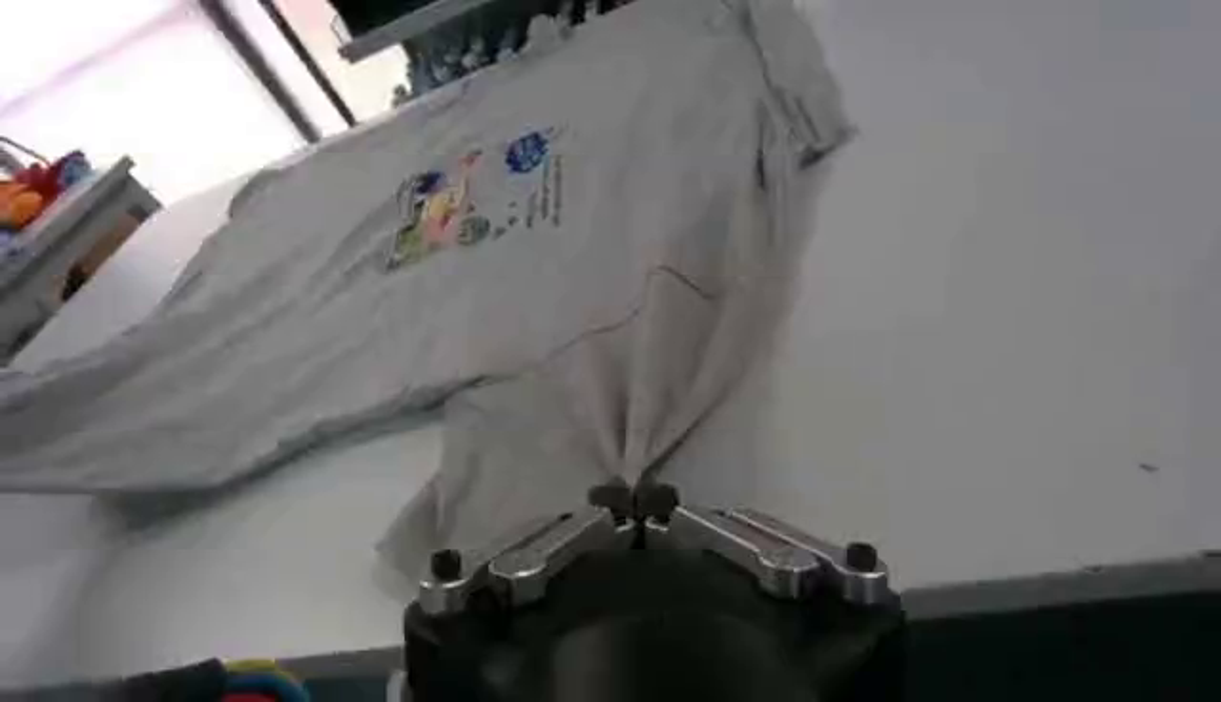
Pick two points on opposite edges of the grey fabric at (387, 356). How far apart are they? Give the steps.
Real size ≈ 46.5 cm
Endpoints: (103, 491), (829, 148)
Size in pixels = sqrt((829 - 103)^2 + (491 - 148)^2) = 803 px
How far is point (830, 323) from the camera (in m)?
0.27
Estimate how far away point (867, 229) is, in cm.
29.6
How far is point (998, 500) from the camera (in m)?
0.20
